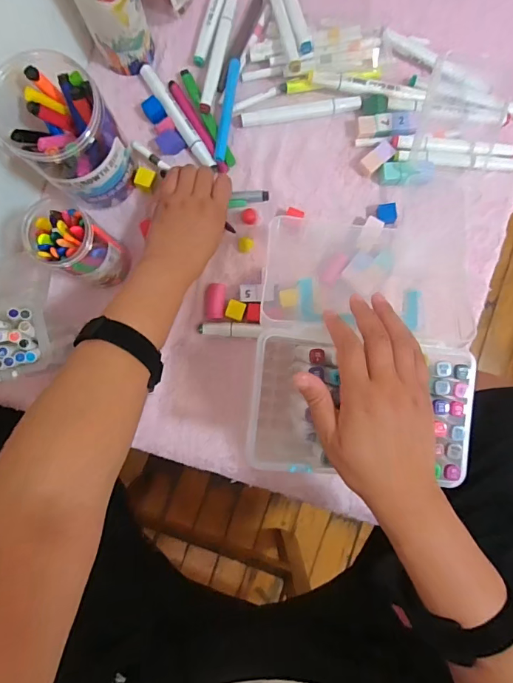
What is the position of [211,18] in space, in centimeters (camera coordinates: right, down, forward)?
(-5.4, -38.6, 49.7)

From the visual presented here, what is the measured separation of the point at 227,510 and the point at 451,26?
97.4cm

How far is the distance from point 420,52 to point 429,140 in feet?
0.36

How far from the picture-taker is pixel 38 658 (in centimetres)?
21.7

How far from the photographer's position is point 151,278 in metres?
0.39

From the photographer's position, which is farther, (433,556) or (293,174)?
(293,174)

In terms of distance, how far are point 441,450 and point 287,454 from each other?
7.36 inches

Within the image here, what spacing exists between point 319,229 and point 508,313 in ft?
2.33

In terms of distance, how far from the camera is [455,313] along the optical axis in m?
0.50

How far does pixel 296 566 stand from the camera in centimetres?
85.1

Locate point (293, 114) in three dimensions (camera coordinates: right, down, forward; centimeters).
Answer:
(4.5, -27.7, 50.9)

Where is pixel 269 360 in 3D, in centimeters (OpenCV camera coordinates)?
(1.5, 2.2, 49.2)

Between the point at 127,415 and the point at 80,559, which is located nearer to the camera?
the point at 80,559

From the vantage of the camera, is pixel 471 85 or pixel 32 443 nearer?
pixel 32 443

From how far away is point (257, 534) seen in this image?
3.143ft

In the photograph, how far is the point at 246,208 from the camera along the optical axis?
48.3 centimetres

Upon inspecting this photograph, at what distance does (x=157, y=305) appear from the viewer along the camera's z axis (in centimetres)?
38.6

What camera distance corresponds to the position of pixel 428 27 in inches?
20.59

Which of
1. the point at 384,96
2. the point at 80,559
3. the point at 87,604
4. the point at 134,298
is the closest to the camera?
the point at 80,559

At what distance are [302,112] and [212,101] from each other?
110 mm

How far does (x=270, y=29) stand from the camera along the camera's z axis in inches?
19.79

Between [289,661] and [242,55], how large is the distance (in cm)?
67.6

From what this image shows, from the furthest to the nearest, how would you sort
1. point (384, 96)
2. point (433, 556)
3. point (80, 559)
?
point (384, 96) > point (433, 556) > point (80, 559)
